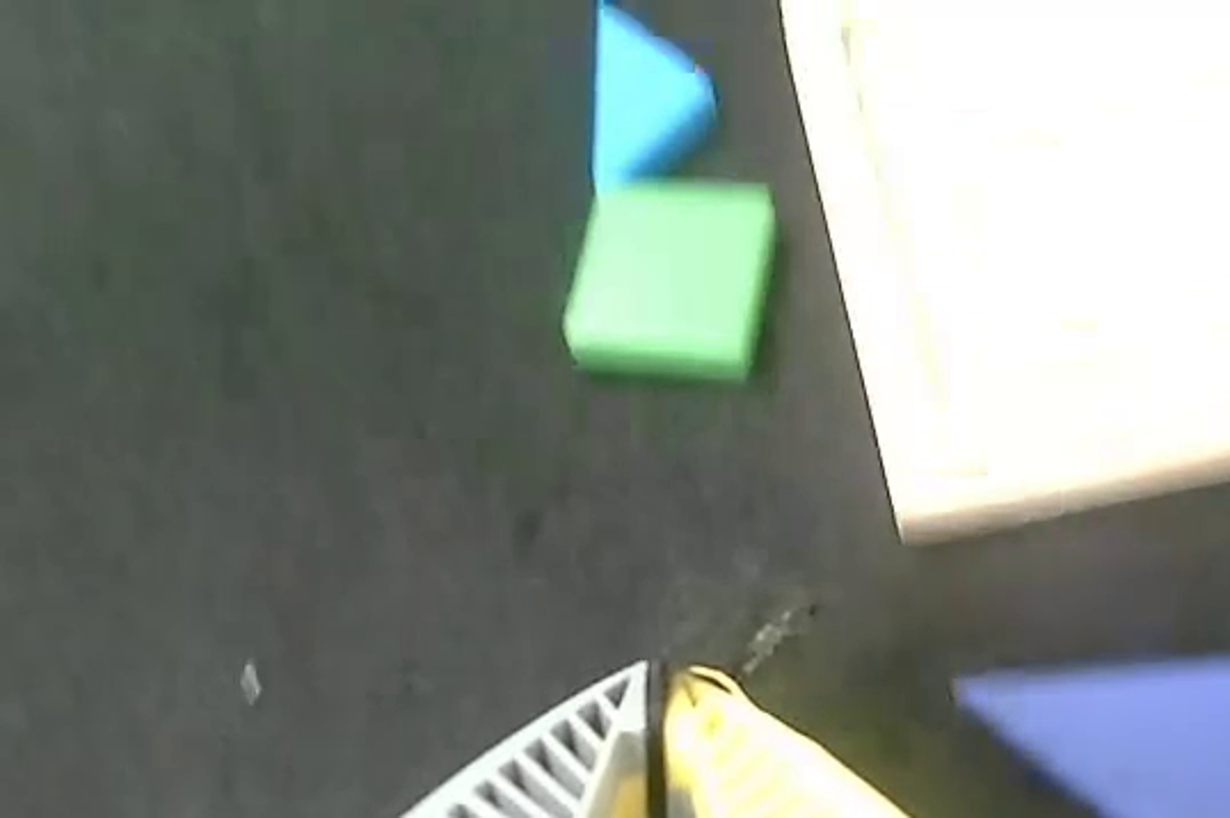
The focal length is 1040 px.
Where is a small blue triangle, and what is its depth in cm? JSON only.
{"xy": [643, 94], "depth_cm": 22.0}
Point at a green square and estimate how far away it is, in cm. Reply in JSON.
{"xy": [668, 275], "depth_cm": 20.3}
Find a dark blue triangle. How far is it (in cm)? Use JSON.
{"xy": [1189, 741], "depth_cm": 16.1}
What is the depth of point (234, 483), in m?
0.210
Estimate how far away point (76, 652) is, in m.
0.202
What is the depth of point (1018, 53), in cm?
21.6
